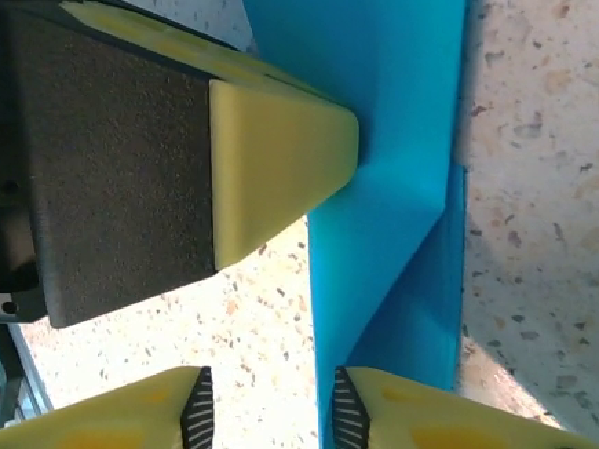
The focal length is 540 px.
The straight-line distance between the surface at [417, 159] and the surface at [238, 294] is 73 mm.
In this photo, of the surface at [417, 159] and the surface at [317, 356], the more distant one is the surface at [317, 356].
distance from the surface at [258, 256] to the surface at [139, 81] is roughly 76 mm
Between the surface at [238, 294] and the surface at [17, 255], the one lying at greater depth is the surface at [238, 294].
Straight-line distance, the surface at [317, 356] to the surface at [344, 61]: 71 mm.
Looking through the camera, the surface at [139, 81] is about 82 mm away.
